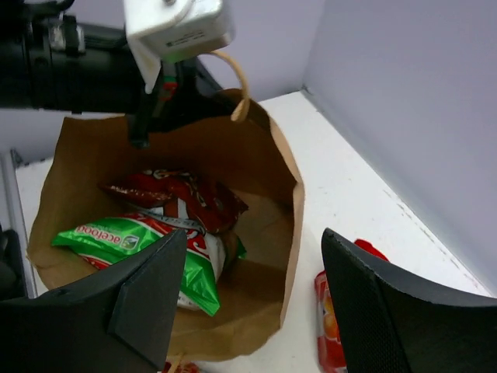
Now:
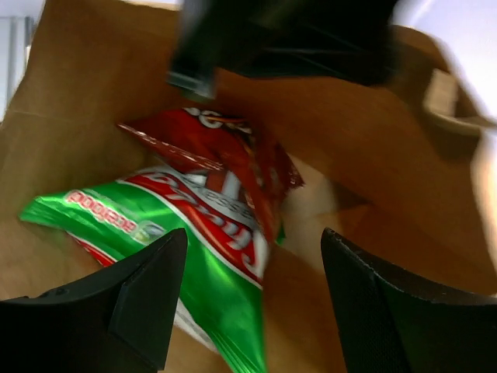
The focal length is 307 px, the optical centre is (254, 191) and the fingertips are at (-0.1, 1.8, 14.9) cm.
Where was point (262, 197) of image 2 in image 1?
[207, 213]
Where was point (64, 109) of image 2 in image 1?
[70, 180]
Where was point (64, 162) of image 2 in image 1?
[72, 212]
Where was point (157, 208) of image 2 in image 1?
[133, 226]
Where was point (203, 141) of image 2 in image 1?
[157, 186]
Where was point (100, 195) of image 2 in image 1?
[96, 225]
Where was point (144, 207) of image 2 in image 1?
[124, 227]
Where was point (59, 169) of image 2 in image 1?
[69, 216]
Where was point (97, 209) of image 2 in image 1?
[94, 233]
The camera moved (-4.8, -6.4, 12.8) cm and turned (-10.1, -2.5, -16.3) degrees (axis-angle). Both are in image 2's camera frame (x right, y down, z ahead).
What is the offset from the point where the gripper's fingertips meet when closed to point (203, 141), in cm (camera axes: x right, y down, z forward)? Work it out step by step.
Same point in image 1: (157, 186)
Lens distortion: small
Without the rotation = (157, 186) rotated by (10.1, 2.5, 16.3) degrees = (182, 106)
Parallax in y = 106 - 141 = -35 px
Pixels from centre = 106 - 191 = -85 px
Depth = (focal length * move down - pixels from centre * move ahead) / parallax = (307 * (-6.4) - (-85) * 12.8) / (-35) = (-1964.8 - (-1088)) / (-35) = -876.8 / (-35) = 25.1 cm
Right of the camera = (x - centre x) * depth / focal length = (203 - 254) * 25.1 / 307 = -4.2 cm
Down from the camera = (y - centre y) * depth / focal length = (141 - 191) * 25.1 / 307 = -4.1 cm
Offset = (right, down, depth) - fingertips = (-4.2, -4.1, 25.1) - (-0.1, 1.8, 14.9) = (-4.1, -5.9, 10.2) cm
Between the fingers? no
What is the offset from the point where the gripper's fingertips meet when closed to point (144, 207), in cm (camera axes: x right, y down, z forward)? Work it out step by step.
Same point in image 1: (124, 227)
Lens distortion: small
Without the rotation = (124, 227) rotated by (10.1, 2.5, 16.3) degrees = (142, 138)
Parallax in y = 138 - 207 = -69 px
Pixels from centre = 138 - 191 = -53 px
Depth = (focal length * move down - pixels from centre * move ahead) / parallax = (307 * (-6.4) - (-53) * 12.8) / (-69) = (-1964.8 - (-678.4)) / (-69) = -1286.4 / (-69) = 18.6 cm
Right of the camera = (x - centre x) * depth / focal length = (144 - 254) * 18.6 / 307 = -6.7 cm
Down from the camera = (y - centre y) * depth / focal length = (207 - 191) * 18.6 / 307 = 1.0 cm
Offset = (right, down, depth) - fingertips = (-6.7, 1.0, 18.6) - (-0.1, 1.8, 14.9) = (-6.6, -0.8, 3.7) cm
Between the fingers? no
